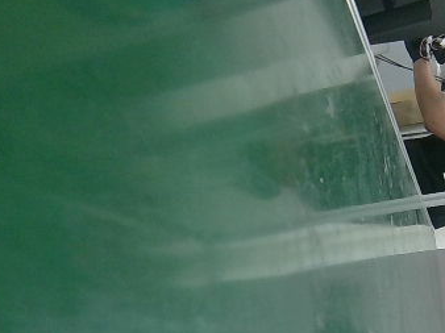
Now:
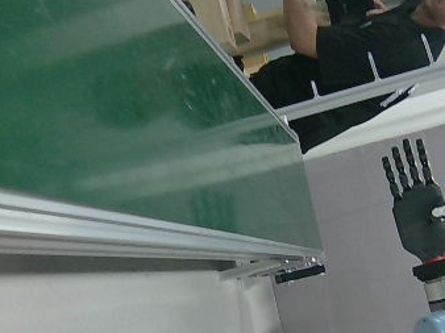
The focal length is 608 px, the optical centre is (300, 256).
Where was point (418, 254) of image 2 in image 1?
out of view
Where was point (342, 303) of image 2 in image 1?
out of view
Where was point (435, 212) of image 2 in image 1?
out of view
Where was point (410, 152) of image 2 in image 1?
out of view
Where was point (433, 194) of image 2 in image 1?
out of view
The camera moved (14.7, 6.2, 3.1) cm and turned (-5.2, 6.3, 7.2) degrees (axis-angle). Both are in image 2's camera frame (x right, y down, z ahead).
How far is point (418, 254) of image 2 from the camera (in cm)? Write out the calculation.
Same point in image 1: out of view, so can't triangulate
Depth ~ 131.1 cm
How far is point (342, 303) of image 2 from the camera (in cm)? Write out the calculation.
Same point in image 1: out of view, so can't triangulate
Depth ~ 166.6 cm
